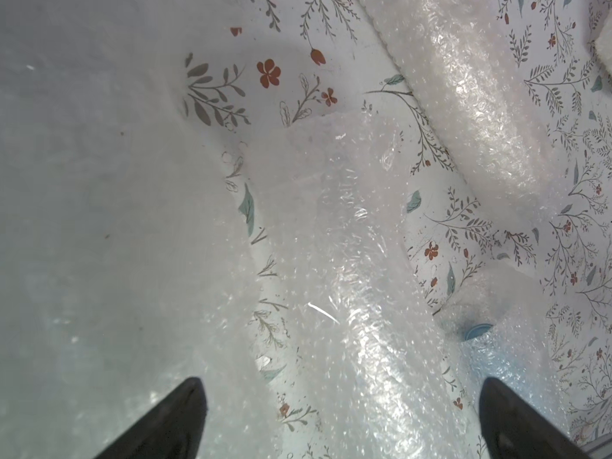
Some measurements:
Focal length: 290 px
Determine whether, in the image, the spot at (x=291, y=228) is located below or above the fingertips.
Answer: above
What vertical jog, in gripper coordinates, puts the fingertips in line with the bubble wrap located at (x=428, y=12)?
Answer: 0.12 m up
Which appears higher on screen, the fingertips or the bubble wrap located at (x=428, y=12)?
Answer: the bubble wrap located at (x=428, y=12)
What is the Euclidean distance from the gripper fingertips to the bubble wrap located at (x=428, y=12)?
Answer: 0.21 m
